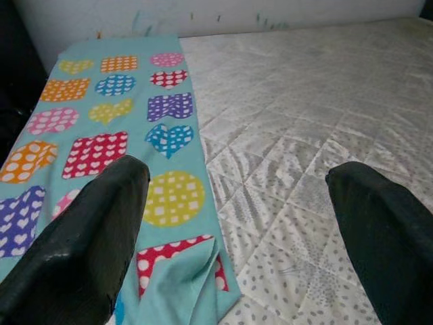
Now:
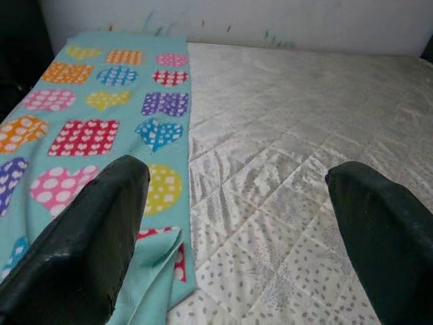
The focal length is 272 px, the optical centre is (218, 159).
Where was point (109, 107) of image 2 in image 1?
[114, 119]
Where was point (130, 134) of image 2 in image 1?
[141, 144]
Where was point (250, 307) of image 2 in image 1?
[299, 307]
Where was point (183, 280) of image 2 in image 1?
[226, 289]
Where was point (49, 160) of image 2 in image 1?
[65, 183]
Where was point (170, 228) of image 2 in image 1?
[202, 237]
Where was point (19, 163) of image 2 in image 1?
[36, 192]
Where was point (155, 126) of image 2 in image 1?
[164, 131]
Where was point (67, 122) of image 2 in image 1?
[75, 141]
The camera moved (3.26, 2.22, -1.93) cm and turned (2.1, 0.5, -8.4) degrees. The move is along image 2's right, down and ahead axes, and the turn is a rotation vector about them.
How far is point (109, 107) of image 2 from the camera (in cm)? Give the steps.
Match in image 1: (114, 119)
Lens distortion: small
With the camera's turn undone = (114, 119) rotated by (-2.1, -0.5, 8.4) degrees = (118, 114)
Parallax in x = 118 - 109 = 9 px, too small to triangulate
Estimated depth: about 76.1 cm
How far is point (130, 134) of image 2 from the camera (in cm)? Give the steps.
Match in image 1: (141, 144)
Lens distortion: small
With the camera's turn undone = (141, 144) rotated by (-2.1, -0.5, 8.4) degrees = (141, 143)
Parallax in x = 141 - 130 = 11 px
Pixels from centre = 141 - 218 = -77 px
Depth = (focal length * move right - pixels from centre * move ahead) / parallax = (272 * 3.26 - (-77) * (-1.93)) / 11 = (886.72 - 148.61) / 11 = 738.11 / 11 = 67.1 cm
